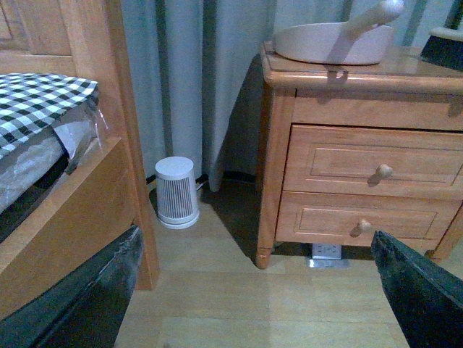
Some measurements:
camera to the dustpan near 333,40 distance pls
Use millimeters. It's roughly 506 mm from the lens.
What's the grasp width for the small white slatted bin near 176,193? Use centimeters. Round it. Best guess: 12 cm.
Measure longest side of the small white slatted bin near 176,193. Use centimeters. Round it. It's 23 cm long.
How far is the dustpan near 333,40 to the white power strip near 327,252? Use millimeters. Just about 540 mm.
